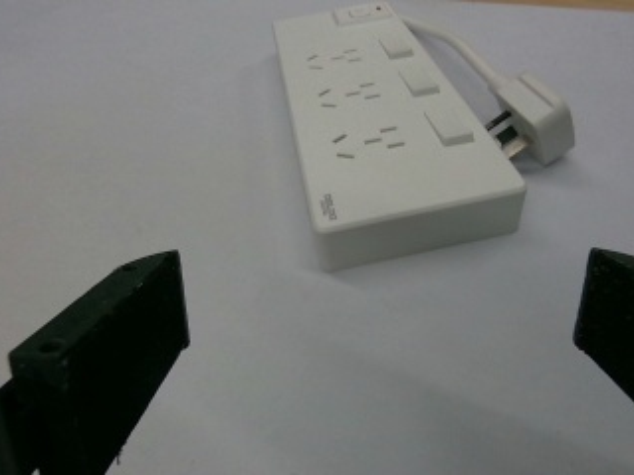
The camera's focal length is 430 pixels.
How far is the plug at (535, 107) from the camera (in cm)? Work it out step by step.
Physical size ~ 4.0 cm
Endpoints: (517, 78), (563, 152)
Size in pixels = sqrt((563 - 517)**2 + (152 - 78)**2) = 87 px
Depth = focal length * physical size / size in pixels = 430 * 4.0 / 87 = 19.8 cm
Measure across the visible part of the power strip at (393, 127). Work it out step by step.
Physical size ~ 8.4 cm
Endpoints: (298, 147), (473, 112)
Size in pixels = sqrt((473 - 298)**2 + (147 - 112)**2) = 178 px
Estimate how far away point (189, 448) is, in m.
0.14
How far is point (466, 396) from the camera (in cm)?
14.0
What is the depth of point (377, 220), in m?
0.17
